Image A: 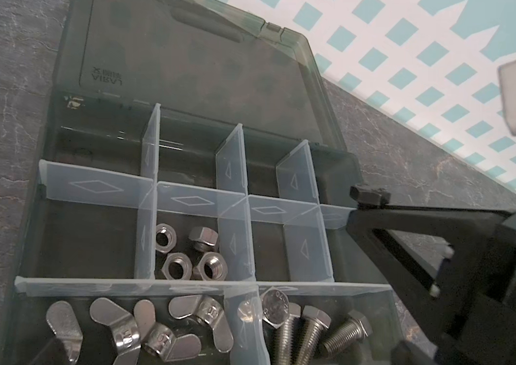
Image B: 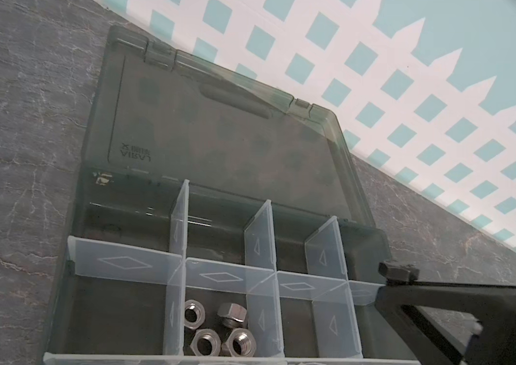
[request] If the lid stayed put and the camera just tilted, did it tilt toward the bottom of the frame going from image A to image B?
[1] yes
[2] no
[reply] [2]
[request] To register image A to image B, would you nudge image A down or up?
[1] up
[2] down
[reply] [2]
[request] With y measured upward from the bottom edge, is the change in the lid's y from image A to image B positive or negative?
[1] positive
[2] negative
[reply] [2]
